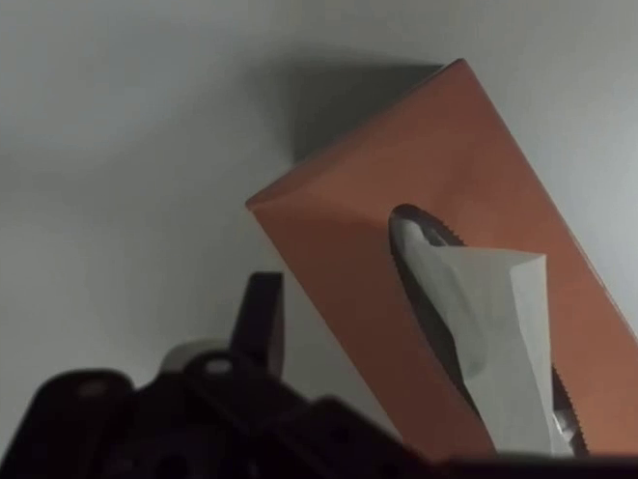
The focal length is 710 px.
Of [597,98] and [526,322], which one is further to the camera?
[597,98]

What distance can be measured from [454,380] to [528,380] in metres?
0.059

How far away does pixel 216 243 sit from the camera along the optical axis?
455 mm

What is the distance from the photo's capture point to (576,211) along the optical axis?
0.415 m

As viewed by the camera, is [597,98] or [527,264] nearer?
[527,264]

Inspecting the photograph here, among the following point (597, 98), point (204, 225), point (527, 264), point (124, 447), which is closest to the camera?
point (124, 447)

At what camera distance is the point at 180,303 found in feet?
1.537

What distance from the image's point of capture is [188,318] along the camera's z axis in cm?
47.0

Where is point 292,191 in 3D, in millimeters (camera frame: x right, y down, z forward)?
(-11, -21, 309)

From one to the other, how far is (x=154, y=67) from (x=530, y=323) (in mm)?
289

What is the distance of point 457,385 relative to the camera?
315 millimetres

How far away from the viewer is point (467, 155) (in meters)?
0.295

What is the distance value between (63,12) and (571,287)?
33.8 cm

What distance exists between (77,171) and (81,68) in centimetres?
6.5

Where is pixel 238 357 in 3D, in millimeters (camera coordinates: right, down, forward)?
(-13, 20, 119)

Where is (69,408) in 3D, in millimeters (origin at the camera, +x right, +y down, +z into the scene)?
(-36, 24, 104)

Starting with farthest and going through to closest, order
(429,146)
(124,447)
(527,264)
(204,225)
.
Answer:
1. (204,225)
2. (429,146)
3. (527,264)
4. (124,447)

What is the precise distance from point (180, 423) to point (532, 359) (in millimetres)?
174

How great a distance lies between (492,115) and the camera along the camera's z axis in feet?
0.952

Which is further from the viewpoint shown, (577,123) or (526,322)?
(577,123)

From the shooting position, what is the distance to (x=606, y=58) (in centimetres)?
39.3

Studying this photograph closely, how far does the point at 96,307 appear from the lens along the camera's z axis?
1.571ft
